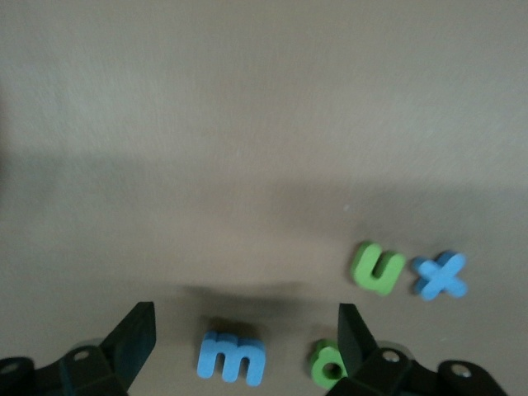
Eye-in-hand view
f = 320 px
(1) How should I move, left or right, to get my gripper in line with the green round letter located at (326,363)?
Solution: right
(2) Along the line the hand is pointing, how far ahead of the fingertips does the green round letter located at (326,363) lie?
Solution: 9 mm
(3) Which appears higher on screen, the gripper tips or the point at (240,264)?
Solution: the point at (240,264)
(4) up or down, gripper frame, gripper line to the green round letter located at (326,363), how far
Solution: down 28 mm
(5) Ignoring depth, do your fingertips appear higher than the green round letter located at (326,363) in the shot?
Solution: yes
